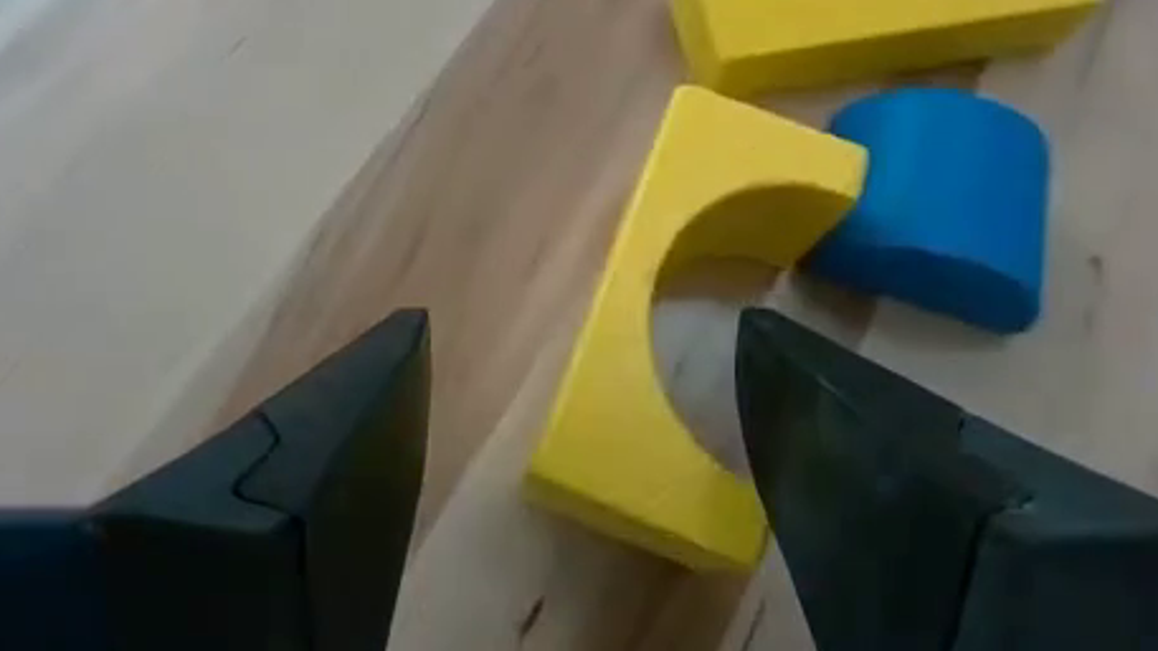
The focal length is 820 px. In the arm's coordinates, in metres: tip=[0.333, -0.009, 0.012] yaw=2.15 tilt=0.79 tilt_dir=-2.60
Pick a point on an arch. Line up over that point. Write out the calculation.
Arch: pixel (624, 421)
Spot straight below the gripper: (593, 350)
Error right in the image: about 0.003 m
Error up in the image: about -0.009 m
Image right, in the arm's axes = (cos(yaw), sin(yaw)) = (cos(2.15), sin(2.15)) = (-0.547, 0.837)
Image up, in the arm's axes = (-sin(yaw), cos(yaw)) = (-0.837, -0.547)
Move = error right * image right + error up * image up = 0.003 * (-0.547, 0.837) + (-0.009) * (-0.837, -0.547) = (0.006, 0.007) m
Target = tip + move = (0.333, -0.009) + (0.006, 0.007) = (0.339, -0.002) m
Distance to move = sqrt(0.006^2 + 0.007^2) = 0.009 m
Lined up already (within 0.02 m)? 0.009 < 0.02, so yes
